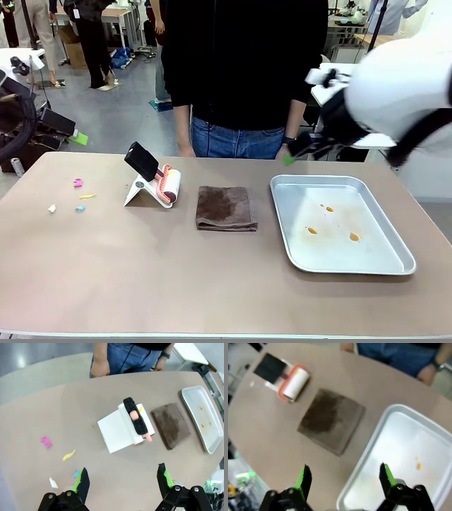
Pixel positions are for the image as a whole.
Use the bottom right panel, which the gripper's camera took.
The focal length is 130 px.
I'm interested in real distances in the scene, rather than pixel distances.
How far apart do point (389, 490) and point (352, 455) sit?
265 mm

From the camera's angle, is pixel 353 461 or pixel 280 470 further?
pixel 280 470

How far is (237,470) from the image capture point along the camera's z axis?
0.52 metres

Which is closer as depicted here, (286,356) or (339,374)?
(339,374)

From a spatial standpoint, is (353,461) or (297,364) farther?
(297,364)

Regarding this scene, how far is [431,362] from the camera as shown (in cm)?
34.3

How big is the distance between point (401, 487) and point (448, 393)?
1547 millimetres

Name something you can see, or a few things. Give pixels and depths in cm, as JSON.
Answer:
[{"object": "tray", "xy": [403, 448], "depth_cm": 32.7}, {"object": "cloth", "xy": [331, 421], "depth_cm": 37.5}]

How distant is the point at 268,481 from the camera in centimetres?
40.0

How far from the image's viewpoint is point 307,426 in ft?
1.26

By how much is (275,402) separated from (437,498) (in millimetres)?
660

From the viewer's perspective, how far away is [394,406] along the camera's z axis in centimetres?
33.0

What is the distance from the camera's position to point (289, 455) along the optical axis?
39.7 cm

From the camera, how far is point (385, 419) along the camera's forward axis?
339 mm

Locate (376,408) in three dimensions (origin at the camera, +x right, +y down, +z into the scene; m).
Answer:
(0.106, -0.064, 0.365)

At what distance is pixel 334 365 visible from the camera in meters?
0.42

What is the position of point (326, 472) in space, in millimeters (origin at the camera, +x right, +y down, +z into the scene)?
(-39, 125, 363)

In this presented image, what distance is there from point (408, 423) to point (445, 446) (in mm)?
146
